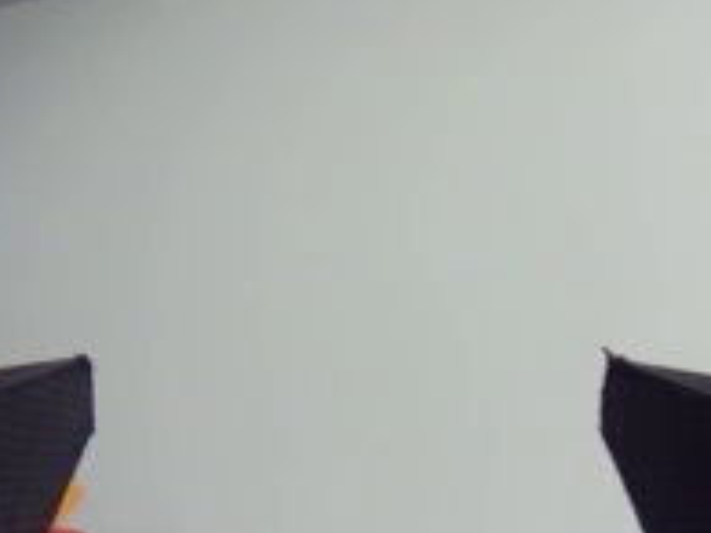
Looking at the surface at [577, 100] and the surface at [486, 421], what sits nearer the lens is the surface at [486, 421].
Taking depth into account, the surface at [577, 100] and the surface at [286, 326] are 204mm apart.
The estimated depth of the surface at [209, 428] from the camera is 369mm.
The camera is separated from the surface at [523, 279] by 371mm.
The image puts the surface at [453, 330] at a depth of 365mm.
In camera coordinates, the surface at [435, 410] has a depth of 338mm.
